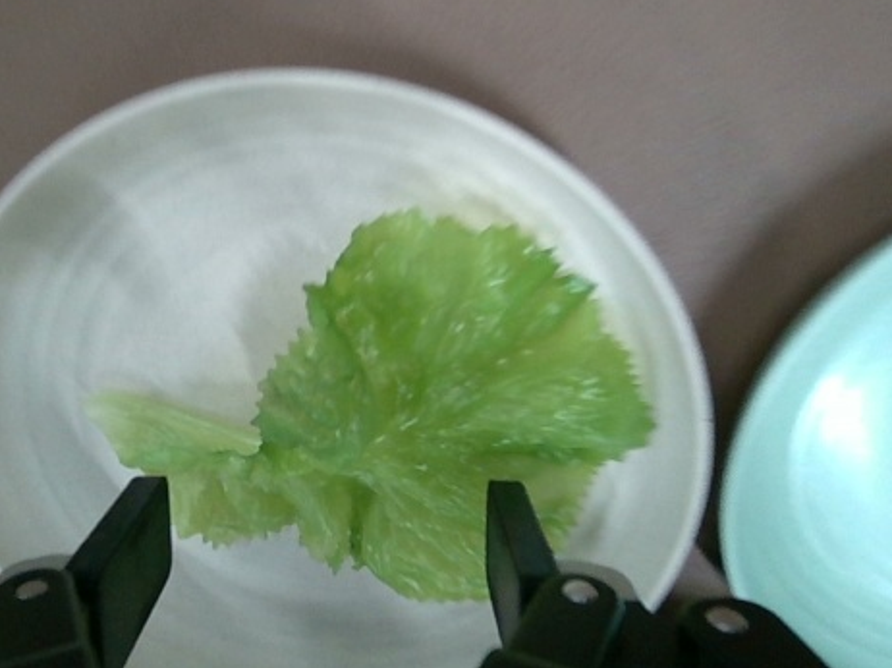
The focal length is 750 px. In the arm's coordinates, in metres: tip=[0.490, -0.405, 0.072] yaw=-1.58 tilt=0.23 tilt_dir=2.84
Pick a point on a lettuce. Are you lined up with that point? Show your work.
Lettuce: at (425, 390)
Going straight down, the gripper lands at: (340, 461)
Offset right in the image ≈ 0.022 m
Offset up in the image ≈ 0.019 m
Image right, in the arm's axes = (cos(yaw), sin(yaw)) = (cos(-1.58), sin(-1.58)) = (-0.009, -1.000)
Image up, in the arm's axes = (-sin(yaw), cos(yaw)) = (1.000, -0.009)
Move = offset right * image right + offset up * image up = 0.022 * (-0.009, -1.000) + 0.019 * (1.000, -0.009) = (0.019, -0.022) m
New position = tip + move = (0.490, -0.405) + (0.019, -0.022) = (0.509, -0.427) m
Distance to move = sqrt(0.019^2 + (-0.022)^2) = 0.029 m
Lined up (within 0.02 m)? 0.029 >= 0.02, so no
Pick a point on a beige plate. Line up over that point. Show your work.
Beige plate: at (116, 267)
Going straight down, the gripper lands at: (340, 461)
Offset right in the image ≈ -0.069 m
Offset up in the image ≈ 0.040 m
Image right, in the arm's axes = (cos(yaw), sin(yaw)) = (cos(-1.58), sin(-1.58)) = (-0.009, -1.000)
Image up, in the arm's axes = (-sin(yaw), cos(yaw)) = (1.000, -0.009)
Move = offset right * image right + offset up * image up = -0.069 * (-0.009, -1.000) + 0.040 * (1.000, -0.009) = (0.041, 0.069) m
New position = tip + move = (0.490, -0.405) + (0.041, 0.069) = (0.531, -0.336) m
Distance to move = sqrt(0.041^2 + 0.069^2) = 0.080 m
Lined up already (within 0.02 m)? 0.080 >= 0.02, so no
